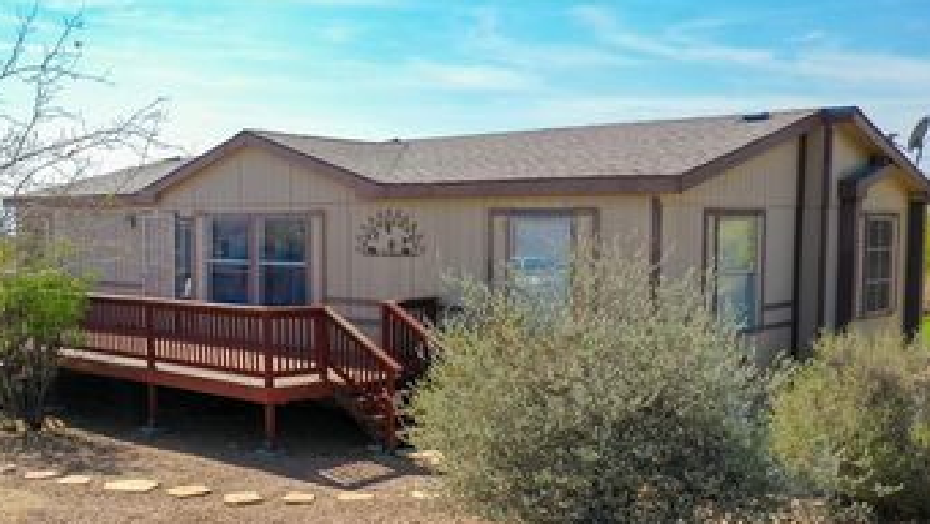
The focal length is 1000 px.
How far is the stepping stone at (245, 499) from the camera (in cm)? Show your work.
Endpoints: (222, 499), (264, 497)
Real size: about 33.1 cm
Size in pixels = sqrt((264 - 222)^2 + (499 - 497)^2) = 42 px
Depth = focal length * real size / size in pixels = 1000 * 33.1 / 42 = 788.1 cm
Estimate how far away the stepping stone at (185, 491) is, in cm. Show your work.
Endpoints: (166, 492), (211, 489)
Real size: about 37.1 cm
Size in pixels = sqrt((211 - 166)^2 + (492 - 489)^2) = 45 px
Depth = focal length * real size / size in pixels = 1000 * 37.1 / 45 = 824.4 cm
